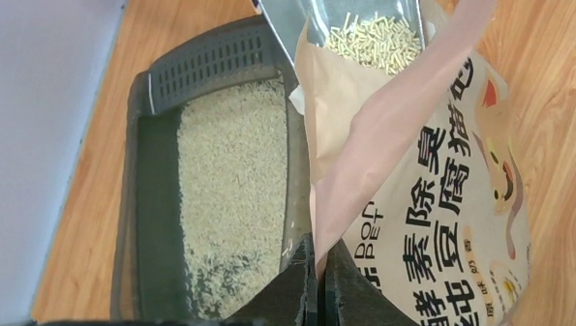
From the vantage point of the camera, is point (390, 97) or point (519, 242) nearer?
point (390, 97)

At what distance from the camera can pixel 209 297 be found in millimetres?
513

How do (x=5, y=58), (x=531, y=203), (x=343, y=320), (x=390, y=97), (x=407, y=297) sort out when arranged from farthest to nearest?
(x=5, y=58) → (x=531, y=203) → (x=407, y=297) → (x=390, y=97) → (x=343, y=320)

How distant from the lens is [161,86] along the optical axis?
0.51m

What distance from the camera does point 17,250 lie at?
2.286 ft

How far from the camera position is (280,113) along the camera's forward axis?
1.627 ft

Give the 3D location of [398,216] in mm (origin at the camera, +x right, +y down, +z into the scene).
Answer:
(49, 24, 182)

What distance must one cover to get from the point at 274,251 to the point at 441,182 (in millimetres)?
295

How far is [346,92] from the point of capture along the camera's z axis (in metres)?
0.16

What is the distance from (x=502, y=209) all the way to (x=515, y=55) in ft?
0.61

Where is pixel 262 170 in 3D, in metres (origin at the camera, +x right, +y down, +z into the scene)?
(-0.028, 0.010, 0.495)

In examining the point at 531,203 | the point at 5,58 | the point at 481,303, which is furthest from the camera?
the point at 5,58

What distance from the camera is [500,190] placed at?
0.841 ft

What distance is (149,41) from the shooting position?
65.1 cm

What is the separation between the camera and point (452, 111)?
21.5 centimetres

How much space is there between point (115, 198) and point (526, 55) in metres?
0.56

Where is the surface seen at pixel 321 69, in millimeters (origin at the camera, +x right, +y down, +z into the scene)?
(13, -36, 163)

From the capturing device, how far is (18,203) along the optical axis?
681 millimetres

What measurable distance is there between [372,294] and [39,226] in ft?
2.48

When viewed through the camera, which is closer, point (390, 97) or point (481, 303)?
point (390, 97)

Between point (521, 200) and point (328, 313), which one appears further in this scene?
point (521, 200)

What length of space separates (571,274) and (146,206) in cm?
44.5

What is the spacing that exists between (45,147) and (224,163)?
1.120 feet
